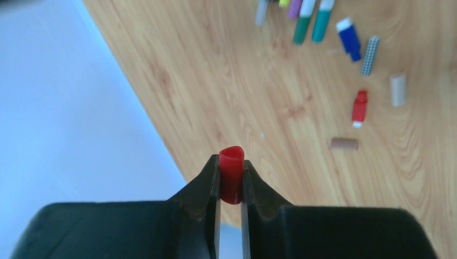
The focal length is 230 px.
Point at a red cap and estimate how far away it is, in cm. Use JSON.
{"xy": [232, 173], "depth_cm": 11.7}
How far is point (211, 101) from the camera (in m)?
0.415
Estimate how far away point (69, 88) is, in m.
0.518
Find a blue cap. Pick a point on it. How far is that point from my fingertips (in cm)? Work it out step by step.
Where the fingertips would meet: at (231, 160), depth ≈ 14.9 cm
Blue cap: at (349, 38), depth ≈ 21.9 cm
Ahead = object depth - fingertip depth = 21.9 - 14.9 = 7.0 cm
Right of the fingertips ≈ 11.2 cm
Down from the fingertips ≈ -10.7 cm
Straight-line distance = sqrt(ahead^2 + right^2 + down^2) = sqrt(7.0^2 + 11.2^2 + (-10.7)^2) = 17.0 cm
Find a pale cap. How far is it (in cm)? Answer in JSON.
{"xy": [397, 90], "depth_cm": 21.8}
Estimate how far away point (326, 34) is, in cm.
24.1
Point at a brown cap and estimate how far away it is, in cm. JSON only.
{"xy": [345, 143], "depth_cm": 28.9}
